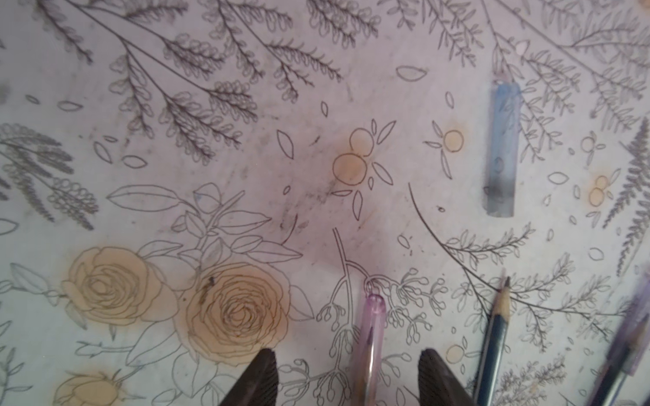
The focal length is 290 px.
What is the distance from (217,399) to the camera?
11.4cm

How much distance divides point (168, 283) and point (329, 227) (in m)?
0.06

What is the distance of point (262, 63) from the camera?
9.2 cm

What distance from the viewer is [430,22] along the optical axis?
0.10 meters

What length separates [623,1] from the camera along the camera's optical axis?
0.10 metres

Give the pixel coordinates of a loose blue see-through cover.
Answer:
(503, 145)

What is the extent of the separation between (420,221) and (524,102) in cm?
5.9

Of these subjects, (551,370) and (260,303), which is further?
(551,370)

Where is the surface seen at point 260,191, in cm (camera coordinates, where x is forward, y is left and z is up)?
(10.0, 2.1, 0.4)

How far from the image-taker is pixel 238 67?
0.300 ft

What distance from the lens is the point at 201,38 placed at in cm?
8.9

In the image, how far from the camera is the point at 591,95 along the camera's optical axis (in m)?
0.11

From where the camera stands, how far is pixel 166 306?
10.5 cm

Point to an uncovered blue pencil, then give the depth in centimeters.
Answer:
(497,338), 12.1 centimeters

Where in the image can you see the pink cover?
[371, 348]

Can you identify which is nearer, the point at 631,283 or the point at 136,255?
the point at 136,255

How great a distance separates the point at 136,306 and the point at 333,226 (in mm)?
69

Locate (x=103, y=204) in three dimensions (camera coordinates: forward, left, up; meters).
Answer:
(0.095, 0.067, 0.000)

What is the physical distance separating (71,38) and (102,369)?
0.10 meters
